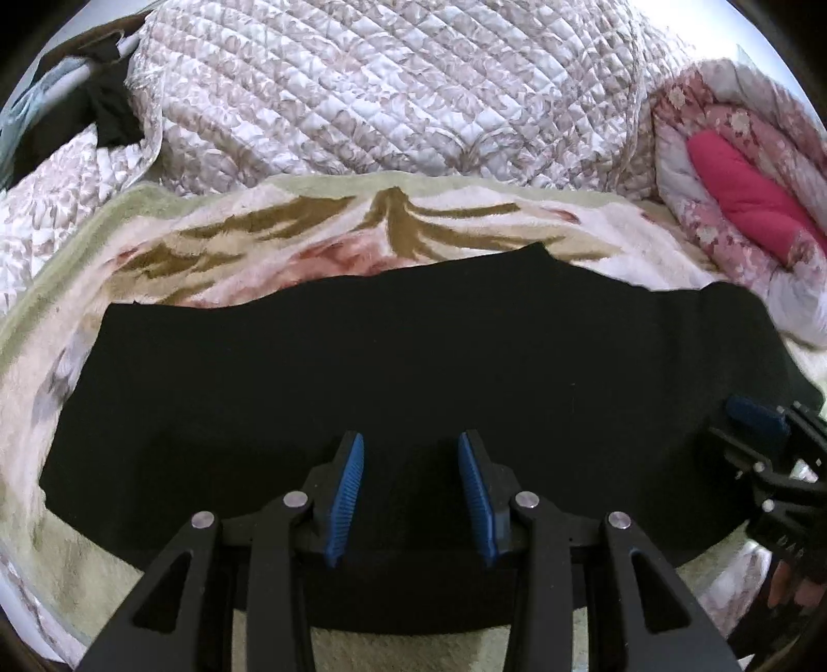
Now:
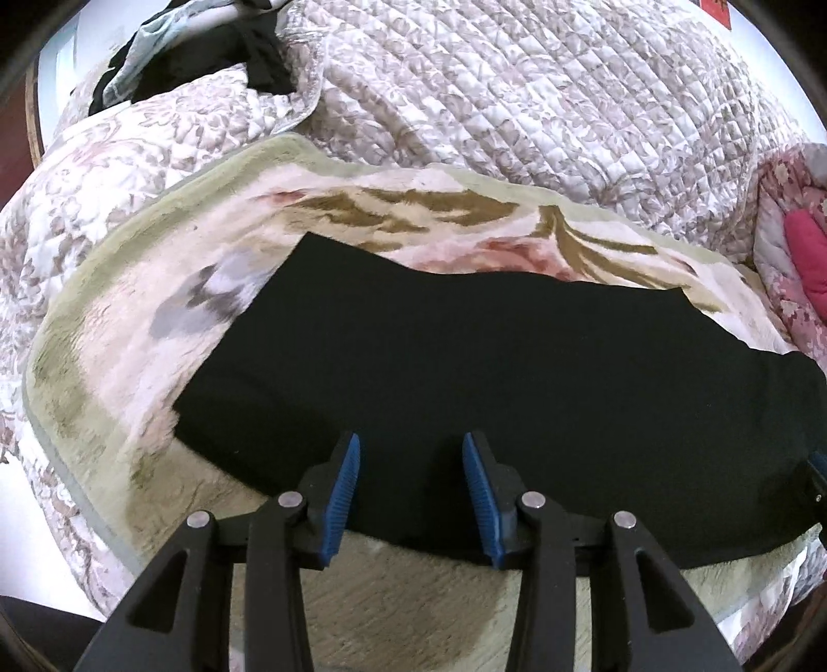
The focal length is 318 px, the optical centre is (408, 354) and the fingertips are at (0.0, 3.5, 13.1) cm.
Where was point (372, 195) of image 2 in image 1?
[189, 236]
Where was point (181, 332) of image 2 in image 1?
[41, 420]
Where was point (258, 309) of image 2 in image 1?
[79, 390]
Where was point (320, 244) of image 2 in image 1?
[127, 311]
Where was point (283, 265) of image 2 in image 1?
[96, 342]
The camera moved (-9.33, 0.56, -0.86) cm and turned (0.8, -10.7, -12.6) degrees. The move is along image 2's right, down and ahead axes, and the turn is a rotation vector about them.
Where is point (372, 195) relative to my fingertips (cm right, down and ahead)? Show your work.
Same point in image 1: (189, 236)
Lens distortion: too large to triangulate
Depth ≈ 26.3 cm
Right of the camera ≈ -3.3 cm
Down from the camera ≈ -14.5 cm
Offset = (right, down, depth) - fingertips = (-3.3, -14.5, 26.3) - (0.0, 3.5, 13.1) = (-3.3, -18.0, 13.2) cm
Would the fingertips close on that exact spot? no
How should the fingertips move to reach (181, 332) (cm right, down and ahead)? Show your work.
Same point in image 1: (41, 420)
Lens distortion: too large to triangulate
Depth ≈ 14.3 cm
Right of the camera ≈ -12.6 cm
Down from the camera ≈ -1.2 cm
Offset = (right, down, depth) - fingertips = (-12.6, -1.2, 14.3) - (0.0, 3.5, 13.1) = (-12.6, -4.7, 1.2) cm
Would the fingertips close on that exact spot? no
